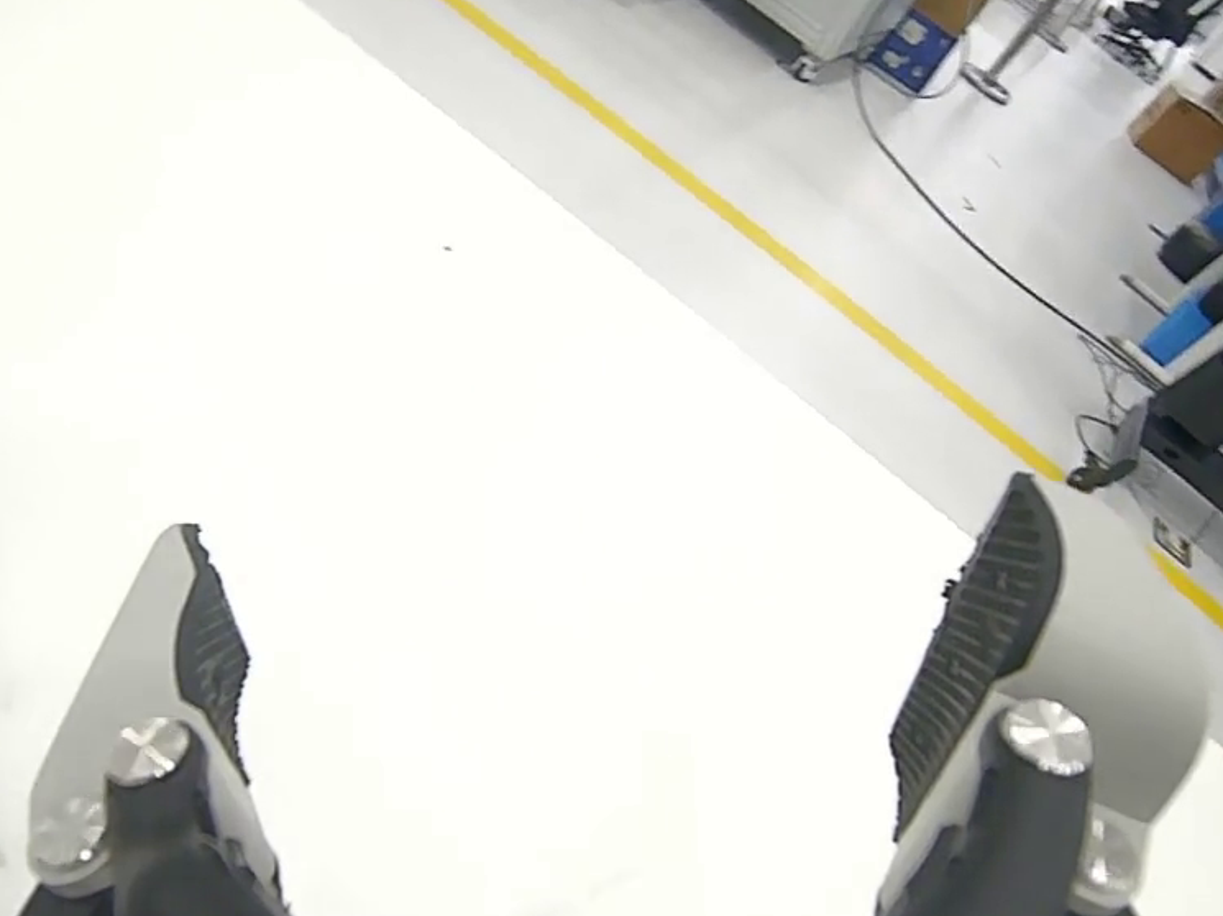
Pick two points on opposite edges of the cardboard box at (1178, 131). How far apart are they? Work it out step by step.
Physical size ≈ 53.8 cm
Edge pixels: (1147, 106), (1215, 161)
Size in pixels = √((1215 - 1147)² + (161 - 106)²) = 87 px
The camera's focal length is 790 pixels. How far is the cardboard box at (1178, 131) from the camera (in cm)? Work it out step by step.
Depth = focal length · physical size / size in pixels = 790 · 53.8 / 87 = 488.5 cm
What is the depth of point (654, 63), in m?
2.507
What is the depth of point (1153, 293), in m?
3.194
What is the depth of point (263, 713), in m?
0.245
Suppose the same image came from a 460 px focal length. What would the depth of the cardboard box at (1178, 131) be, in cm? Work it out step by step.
Depth = focal length · physical size / size in pixels = 460 · 53.8 / 87 = 284.5 cm
